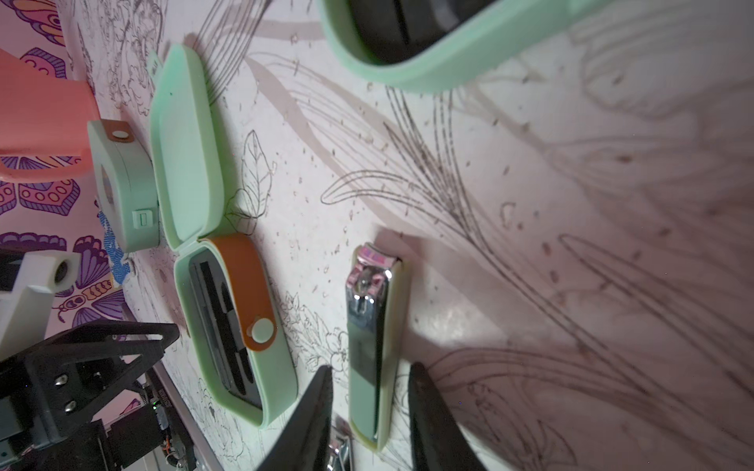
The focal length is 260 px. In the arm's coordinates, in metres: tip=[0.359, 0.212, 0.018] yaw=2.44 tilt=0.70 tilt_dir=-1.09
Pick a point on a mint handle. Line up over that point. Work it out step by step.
Mint handle: at (369, 326)
Where the gripper would land: (374, 379)
Gap right in the picture: about 0.001 m
Gap up in the picture: about 0.022 m
Picture right, in the arm's axes = (cos(yaw), sin(yaw)) = (cos(2.44), sin(2.44)) = (-0.764, 0.645)
Picture up, in the arm's axes = (-sin(yaw), cos(yaw)) = (-0.645, -0.764)
Move = gap right * picture right + gap up * picture up = 0.001 * (-0.764, 0.645) + 0.022 * (-0.645, -0.764) = (-0.015, -0.016) m
Target = tip + move = (0.359, 0.212) + (-0.015, -0.016) = (0.344, 0.196) m
Length of the move = sqrt((-0.015)^2 + (-0.016)^2) = 0.022 m
Lined up already (within 0.02 m)? 0.022 >= 0.02, so no
